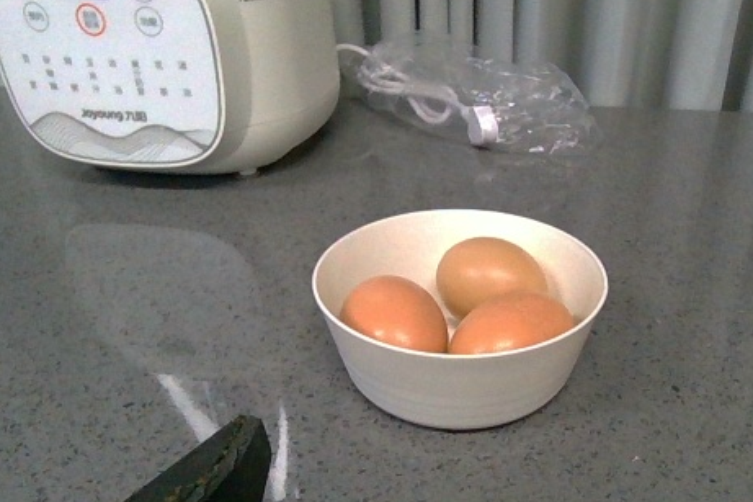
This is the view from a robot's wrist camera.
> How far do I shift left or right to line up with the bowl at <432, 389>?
0.8 inches to the left.
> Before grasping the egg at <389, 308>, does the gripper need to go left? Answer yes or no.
Yes.
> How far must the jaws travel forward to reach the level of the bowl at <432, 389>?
4.3 inches.
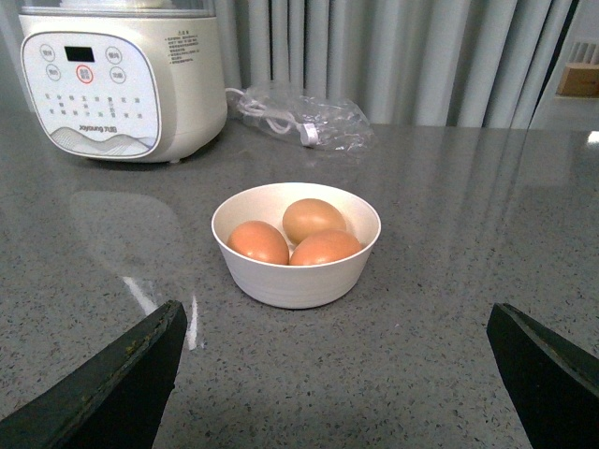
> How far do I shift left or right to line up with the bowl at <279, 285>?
0.8 inches to the left.
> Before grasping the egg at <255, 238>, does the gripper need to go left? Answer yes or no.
Yes.
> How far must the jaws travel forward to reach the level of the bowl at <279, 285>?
4.3 inches.
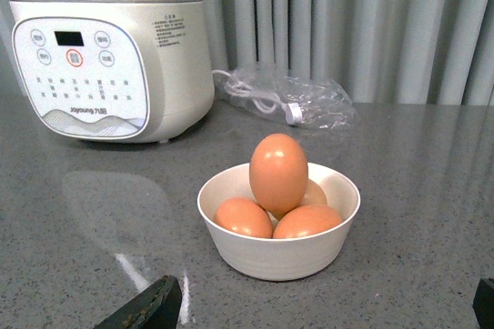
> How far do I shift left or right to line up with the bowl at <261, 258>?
1.1 inches to the left.
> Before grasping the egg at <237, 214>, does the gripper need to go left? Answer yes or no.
Yes.
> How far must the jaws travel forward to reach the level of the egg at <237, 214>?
5.6 inches.
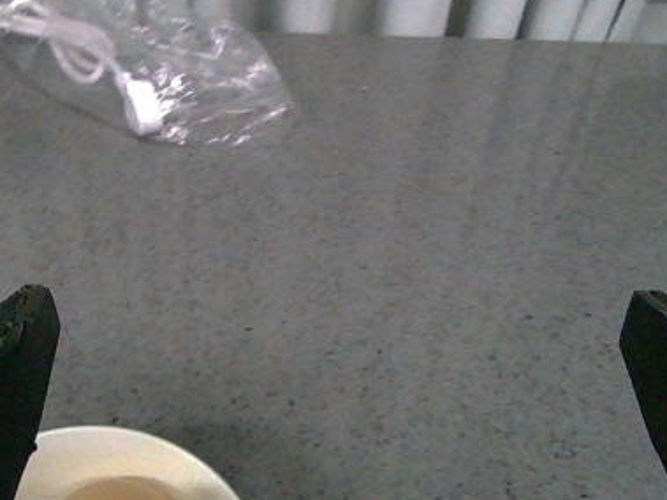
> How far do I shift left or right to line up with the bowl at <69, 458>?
2.9 inches to the left.
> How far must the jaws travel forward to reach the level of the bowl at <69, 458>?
2.8 inches.
